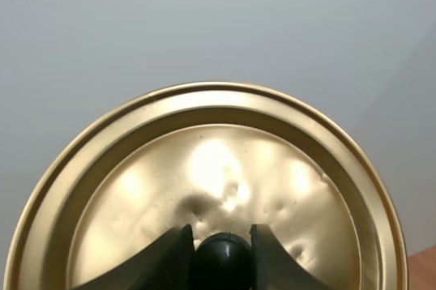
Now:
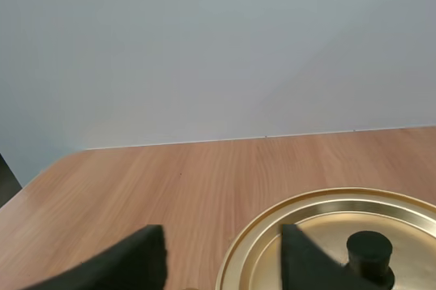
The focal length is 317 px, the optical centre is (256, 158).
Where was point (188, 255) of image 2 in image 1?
out of view
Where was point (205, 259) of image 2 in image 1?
out of view
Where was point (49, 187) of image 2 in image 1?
out of view
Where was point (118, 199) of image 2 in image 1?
out of view
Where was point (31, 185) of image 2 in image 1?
out of view
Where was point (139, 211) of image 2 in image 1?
out of view
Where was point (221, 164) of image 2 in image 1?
out of view
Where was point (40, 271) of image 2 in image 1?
out of view
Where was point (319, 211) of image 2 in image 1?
out of view
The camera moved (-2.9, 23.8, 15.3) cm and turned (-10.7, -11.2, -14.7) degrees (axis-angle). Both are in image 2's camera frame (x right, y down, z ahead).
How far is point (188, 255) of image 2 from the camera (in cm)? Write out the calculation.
In image 1: out of view, so can't triangulate
Depth by eye ≈ 29.9 cm
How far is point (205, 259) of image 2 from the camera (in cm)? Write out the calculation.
In image 1: out of view, so can't triangulate
Depth by eye ≈ 29.3 cm
